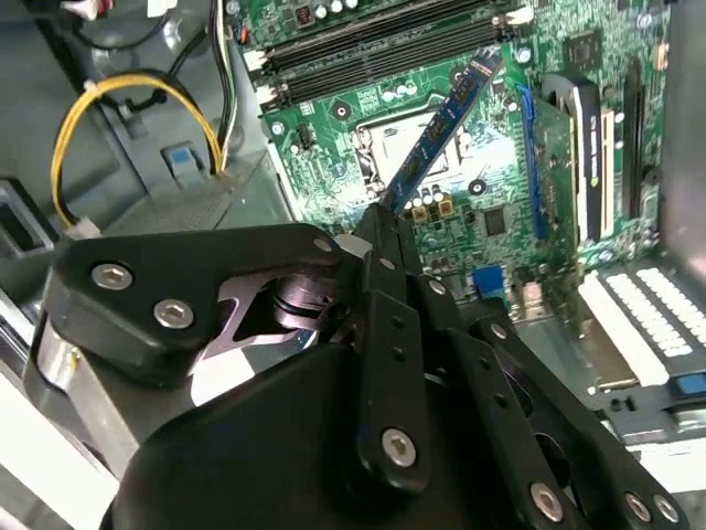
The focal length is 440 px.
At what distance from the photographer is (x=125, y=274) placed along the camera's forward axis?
7.7 centimetres

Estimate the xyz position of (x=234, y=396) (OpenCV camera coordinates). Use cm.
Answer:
(-1.8, 2.1, 6.9)

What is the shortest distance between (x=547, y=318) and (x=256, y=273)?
26.8cm

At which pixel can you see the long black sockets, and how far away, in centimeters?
[386, 60], 25.9 centimeters

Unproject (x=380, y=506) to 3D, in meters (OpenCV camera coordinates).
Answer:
(0.004, 0.035, 0.062)

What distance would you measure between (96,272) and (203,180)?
0.227 metres

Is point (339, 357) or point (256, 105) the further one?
point (256, 105)

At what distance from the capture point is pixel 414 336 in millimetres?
93

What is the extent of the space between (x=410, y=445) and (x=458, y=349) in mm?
35

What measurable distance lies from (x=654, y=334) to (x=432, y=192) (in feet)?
0.540

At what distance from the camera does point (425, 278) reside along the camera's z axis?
0.436 feet

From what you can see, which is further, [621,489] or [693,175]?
[693,175]

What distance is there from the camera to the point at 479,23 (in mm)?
246

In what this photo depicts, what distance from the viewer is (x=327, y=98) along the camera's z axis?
0.906 feet

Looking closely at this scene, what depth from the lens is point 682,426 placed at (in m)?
0.204

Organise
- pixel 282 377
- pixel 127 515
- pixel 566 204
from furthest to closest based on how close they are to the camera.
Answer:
pixel 566 204
pixel 282 377
pixel 127 515

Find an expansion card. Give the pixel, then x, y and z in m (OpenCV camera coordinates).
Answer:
(552, 155), at (0.113, -0.060, 0.244)

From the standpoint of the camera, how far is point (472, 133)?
28.3 centimetres

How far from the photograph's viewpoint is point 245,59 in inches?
10.49
